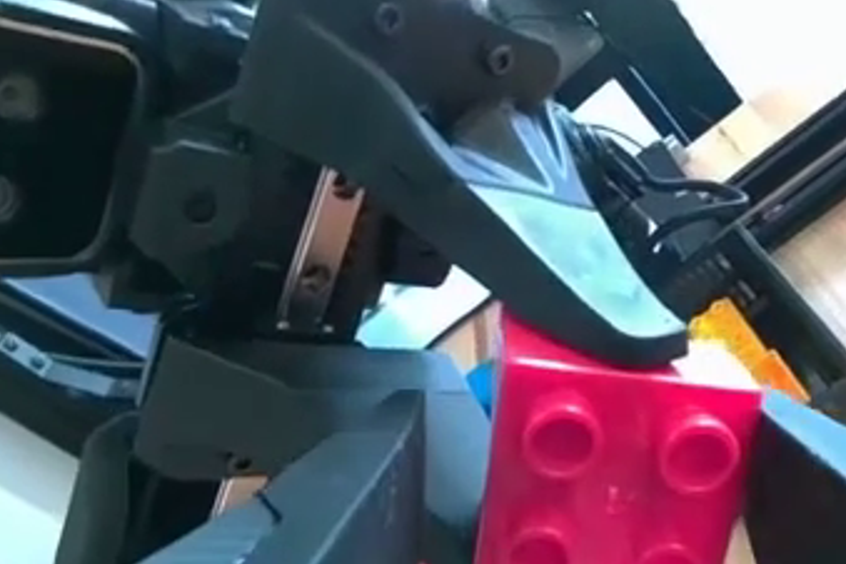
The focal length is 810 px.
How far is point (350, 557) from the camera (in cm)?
7.0
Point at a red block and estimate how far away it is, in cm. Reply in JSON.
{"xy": [622, 442], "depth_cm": 9.7}
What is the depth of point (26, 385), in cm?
53.1
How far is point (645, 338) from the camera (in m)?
0.098
